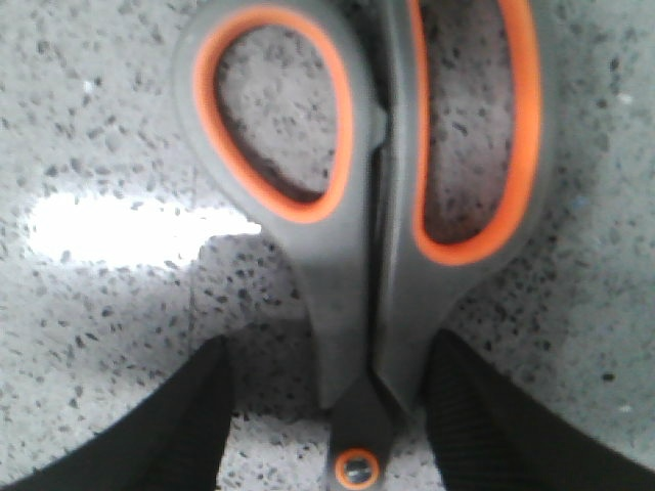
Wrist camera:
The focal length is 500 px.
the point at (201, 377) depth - 9.2 centimeters
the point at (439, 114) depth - 11.2 centimeters
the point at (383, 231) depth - 11.1 centimeters
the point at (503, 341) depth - 12.5 centimeters
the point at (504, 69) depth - 11.1 centimeters
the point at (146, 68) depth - 10.9 centimeters
